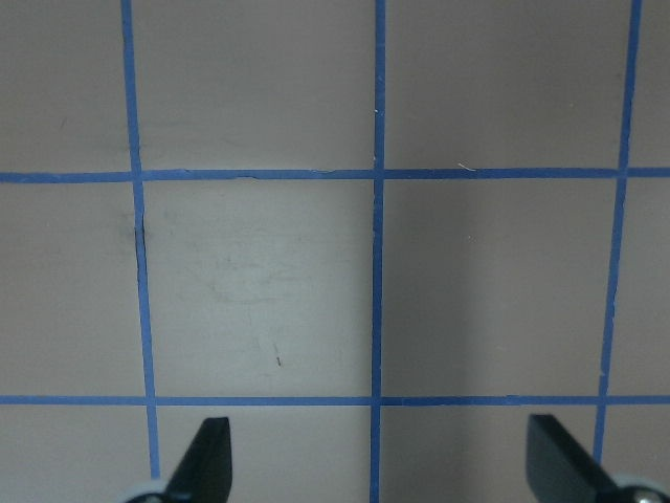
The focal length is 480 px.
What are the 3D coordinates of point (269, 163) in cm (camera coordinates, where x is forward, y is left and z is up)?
(47.9, 6.9, 8.6)

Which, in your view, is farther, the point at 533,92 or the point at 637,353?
the point at 637,353

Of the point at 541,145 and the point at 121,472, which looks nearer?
the point at 541,145

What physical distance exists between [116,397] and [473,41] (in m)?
0.514

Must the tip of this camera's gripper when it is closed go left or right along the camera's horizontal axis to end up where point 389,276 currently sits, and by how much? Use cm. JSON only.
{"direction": "right", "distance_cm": 4.0}

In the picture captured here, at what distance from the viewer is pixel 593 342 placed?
504 millimetres

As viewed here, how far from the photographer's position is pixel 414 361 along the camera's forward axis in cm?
50.8

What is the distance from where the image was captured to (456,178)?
0.480 m

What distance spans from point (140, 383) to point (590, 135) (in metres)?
0.524

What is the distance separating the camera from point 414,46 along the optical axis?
1.514 ft

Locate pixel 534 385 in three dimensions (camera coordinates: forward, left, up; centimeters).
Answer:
(51.1, -20.6, -14.2)

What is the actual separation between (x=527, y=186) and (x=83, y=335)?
1.576 feet

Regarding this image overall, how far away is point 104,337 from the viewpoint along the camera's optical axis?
0.507m

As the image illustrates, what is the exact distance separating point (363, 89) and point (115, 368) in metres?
0.385

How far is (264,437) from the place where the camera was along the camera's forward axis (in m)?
0.522

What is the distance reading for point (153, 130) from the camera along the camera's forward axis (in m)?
0.475

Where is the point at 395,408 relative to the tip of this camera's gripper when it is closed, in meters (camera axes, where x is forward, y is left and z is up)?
(0.355, -0.047, -0.109)

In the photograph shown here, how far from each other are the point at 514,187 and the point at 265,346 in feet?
0.987

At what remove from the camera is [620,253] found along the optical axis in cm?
49.0

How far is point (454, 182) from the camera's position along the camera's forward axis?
481mm

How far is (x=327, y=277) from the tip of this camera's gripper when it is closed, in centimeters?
33.7

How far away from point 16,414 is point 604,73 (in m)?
0.699

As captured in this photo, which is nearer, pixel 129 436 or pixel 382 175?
pixel 382 175

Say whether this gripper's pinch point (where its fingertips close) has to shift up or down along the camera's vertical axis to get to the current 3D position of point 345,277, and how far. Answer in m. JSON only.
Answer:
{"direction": "up", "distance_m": 0.031}

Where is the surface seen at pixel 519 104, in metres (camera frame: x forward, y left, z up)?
(0.469, -0.174, 0.142)
